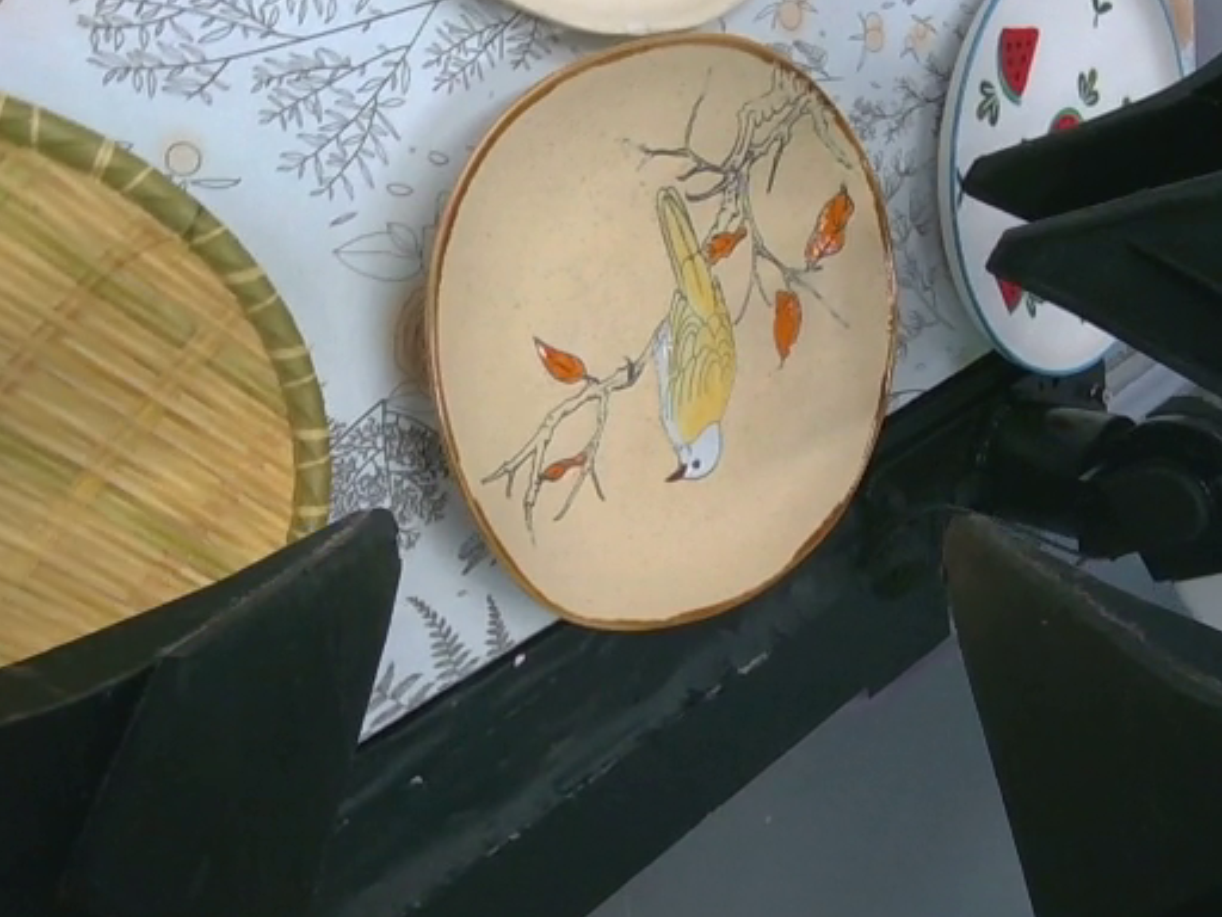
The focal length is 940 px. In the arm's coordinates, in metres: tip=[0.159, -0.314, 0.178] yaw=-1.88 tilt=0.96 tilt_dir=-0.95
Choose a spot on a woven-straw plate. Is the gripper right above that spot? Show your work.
Woven-straw plate: pixel (132, 445)
Going straight down, the gripper lands at: (315, 418)
Gap right in the image ≈ -0.049 m
Gap up in the image ≈ -0.001 m
Image right, in the arm's axes = (cos(yaw), sin(yaw)) = (cos(-1.88), sin(-1.88)) = (-0.304, -0.953)
Image up, in the arm's axes = (-sin(yaw), cos(yaw)) = (0.953, -0.304)
Move = gap right * image right + gap up * image up = -0.049 * (-0.304, -0.953) + (-0.001) * (0.953, -0.304) = (0.014, 0.047) m
Target = tip + move = (0.159, -0.314) + (0.014, 0.047) = (0.173, -0.267) m
Length of the move = sqrt(0.014^2 + 0.047^2) = 0.049 m
Lined up (within 0.02 m)? 0.049 >= 0.02, so no
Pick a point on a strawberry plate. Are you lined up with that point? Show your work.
Strawberry plate: pixel (1070, 39)
Going straight down, the gripper lands at: (315, 418)
Gap right in the image ≈ 0.356 m
Gap up in the image ≈ 0.154 m
Image right, in the arm's axes = (cos(yaw), sin(yaw)) = (cos(-1.88), sin(-1.88)) = (-0.304, -0.953)
Image up, in the arm's axes = (-sin(yaw), cos(yaw)) = (0.953, -0.304)
Move = gap right * image right + gap up * image up = 0.356 * (-0.304, -0.953) + 0.154 * (0.953, -0.304) = (0.039, -0.386) m
Target = tip + move = (0.159, -0.314) + (0.039, -0.386) = (0.198, -0.700) m
Length of the move = sqrt(0.039^2 + (-0.386)^2) = 0.388 m
Lined up (within 0.02 m)? 0.388 >= 0.02, so no
